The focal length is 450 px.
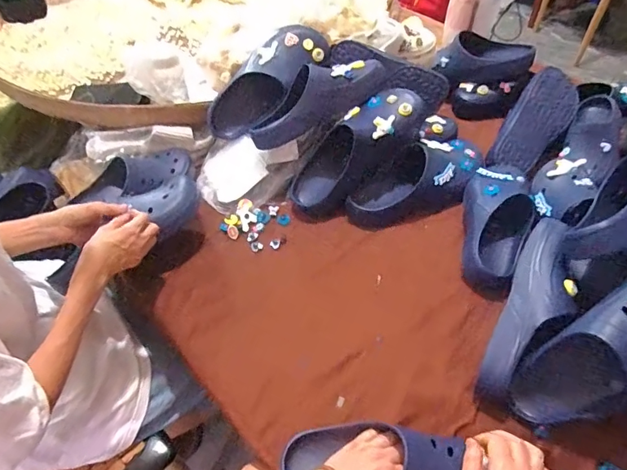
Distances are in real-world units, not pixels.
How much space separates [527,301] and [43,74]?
121.1 cm

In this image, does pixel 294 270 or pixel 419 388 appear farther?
pixel 294 270

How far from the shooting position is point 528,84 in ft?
3.204

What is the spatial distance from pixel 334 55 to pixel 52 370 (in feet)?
2.542

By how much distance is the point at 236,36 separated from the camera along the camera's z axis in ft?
3.256

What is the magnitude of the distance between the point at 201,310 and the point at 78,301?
19.6cm

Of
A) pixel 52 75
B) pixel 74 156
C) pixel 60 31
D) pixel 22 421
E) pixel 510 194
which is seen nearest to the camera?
pixel 22 421

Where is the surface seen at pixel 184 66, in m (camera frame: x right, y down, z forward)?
(-0.294, -0.384, 1.020)

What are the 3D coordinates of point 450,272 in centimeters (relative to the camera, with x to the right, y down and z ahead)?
(24.1, 6.6, 78.8)

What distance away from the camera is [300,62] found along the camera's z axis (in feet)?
3.012

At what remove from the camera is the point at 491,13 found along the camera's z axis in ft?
3.642

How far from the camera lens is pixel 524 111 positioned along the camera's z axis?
0.931m

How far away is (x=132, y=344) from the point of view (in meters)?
0.817

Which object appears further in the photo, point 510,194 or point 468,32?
point 468,32

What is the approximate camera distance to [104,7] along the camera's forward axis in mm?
1371

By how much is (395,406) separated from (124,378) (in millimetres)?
466

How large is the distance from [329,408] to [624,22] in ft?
8.456

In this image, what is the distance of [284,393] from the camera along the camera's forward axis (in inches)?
26.51

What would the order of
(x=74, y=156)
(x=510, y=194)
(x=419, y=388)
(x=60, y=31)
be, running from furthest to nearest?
(x=60, y=31)
(x=74, y=156)
(x=510, y=194)
(x=419, y=388)

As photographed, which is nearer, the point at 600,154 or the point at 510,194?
the point at 510,194

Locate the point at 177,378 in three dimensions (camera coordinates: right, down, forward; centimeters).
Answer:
(-24.7, 26.1, 81.5)

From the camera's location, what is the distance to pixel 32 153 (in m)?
1.594

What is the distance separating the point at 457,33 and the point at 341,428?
36.65 inches
